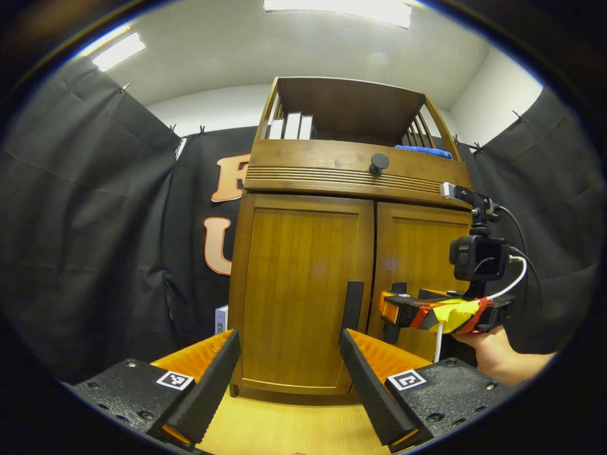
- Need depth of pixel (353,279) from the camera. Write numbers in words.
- Thirty-eight centimetres
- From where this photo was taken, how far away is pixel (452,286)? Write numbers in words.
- Thirty-seven centimetres
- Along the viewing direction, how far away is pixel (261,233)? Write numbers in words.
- Forty centimetres
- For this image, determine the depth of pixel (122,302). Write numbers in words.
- Sixty-two centimetres
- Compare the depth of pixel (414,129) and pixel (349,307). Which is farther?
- Pixel (414,129)
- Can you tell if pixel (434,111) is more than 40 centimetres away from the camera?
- Yes
